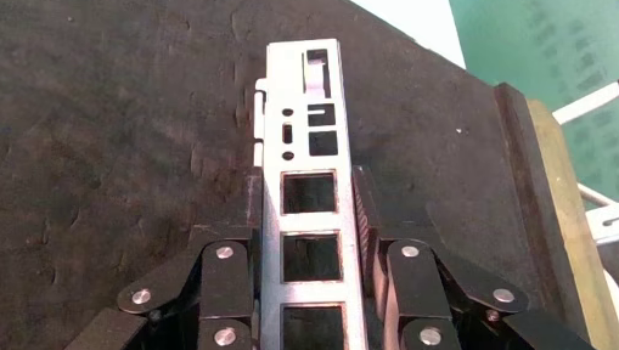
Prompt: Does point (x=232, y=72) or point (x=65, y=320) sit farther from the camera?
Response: Point (x=232, y=72)

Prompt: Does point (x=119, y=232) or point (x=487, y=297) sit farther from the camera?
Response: Point (x=119, y=232)

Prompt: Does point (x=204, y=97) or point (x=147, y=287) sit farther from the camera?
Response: Point (x=204, y=97)

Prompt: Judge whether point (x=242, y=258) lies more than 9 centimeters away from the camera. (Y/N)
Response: Y

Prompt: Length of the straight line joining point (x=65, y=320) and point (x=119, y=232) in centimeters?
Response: 3 centimeters

